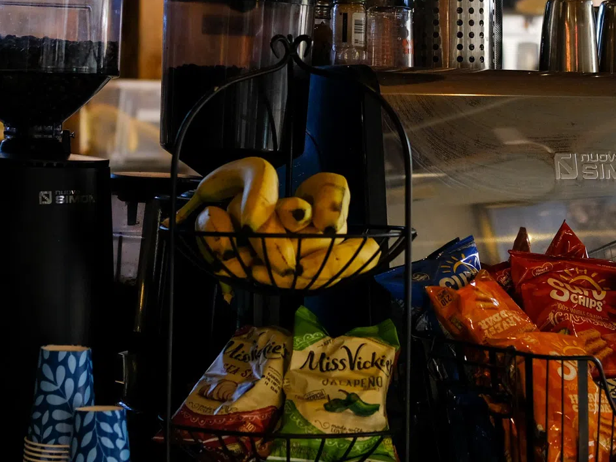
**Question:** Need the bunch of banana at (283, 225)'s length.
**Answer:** 0.6 ft

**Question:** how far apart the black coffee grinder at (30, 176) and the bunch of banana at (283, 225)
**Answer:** 1.2 ft

